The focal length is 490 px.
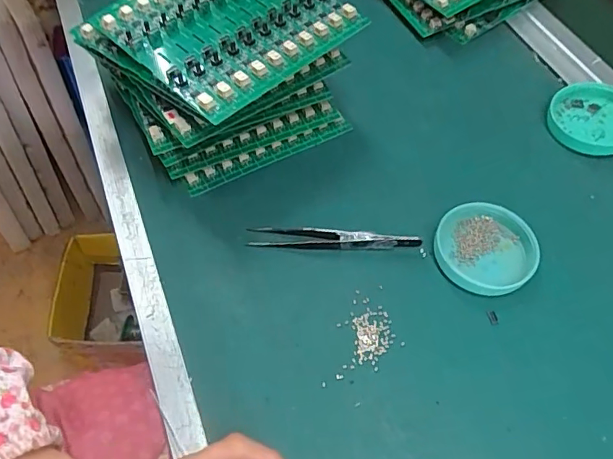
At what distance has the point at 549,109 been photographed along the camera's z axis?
41.4 centimetres

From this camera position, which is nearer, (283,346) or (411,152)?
(283,346)

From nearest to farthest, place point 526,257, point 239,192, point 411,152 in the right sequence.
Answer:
point 526,257 < point 239,192 < point 411,152

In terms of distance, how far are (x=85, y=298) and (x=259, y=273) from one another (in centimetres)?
83.6

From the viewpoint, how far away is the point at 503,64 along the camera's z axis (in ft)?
1.472

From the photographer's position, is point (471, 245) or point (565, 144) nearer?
point (471, 245)

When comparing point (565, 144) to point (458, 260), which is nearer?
point (458, 260)

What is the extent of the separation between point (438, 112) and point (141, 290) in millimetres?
283

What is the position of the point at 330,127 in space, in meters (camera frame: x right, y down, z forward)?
(0.019, -0.082, 0.396)

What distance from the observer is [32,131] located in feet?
3.151

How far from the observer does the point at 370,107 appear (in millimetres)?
411

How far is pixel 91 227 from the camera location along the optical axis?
1220mm

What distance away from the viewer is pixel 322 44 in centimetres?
33.0

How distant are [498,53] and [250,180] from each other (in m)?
0.263

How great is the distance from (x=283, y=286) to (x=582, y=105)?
0.961 feet

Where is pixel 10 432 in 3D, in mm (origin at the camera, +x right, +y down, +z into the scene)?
(-155, 106, 252)

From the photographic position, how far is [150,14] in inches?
13.67

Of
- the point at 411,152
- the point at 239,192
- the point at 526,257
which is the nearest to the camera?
the point at 526,257

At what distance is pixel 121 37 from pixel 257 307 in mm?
203

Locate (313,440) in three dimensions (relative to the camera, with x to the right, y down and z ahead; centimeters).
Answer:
(0.4, 11.8, 27.5)

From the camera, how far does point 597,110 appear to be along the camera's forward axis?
0.412 meters

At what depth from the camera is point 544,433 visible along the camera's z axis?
28.3cm

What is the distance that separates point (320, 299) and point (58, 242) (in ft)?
3.570
